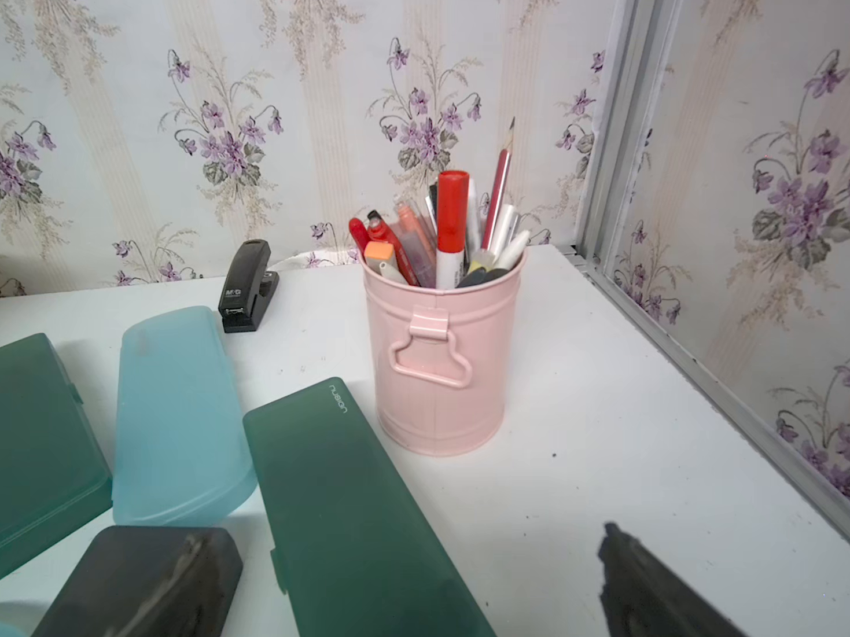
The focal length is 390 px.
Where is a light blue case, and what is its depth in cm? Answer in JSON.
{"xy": [186, 479], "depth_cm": 22.1}
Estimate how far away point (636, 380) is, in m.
0.293
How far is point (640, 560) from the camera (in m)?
0.074
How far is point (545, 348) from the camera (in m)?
0.326
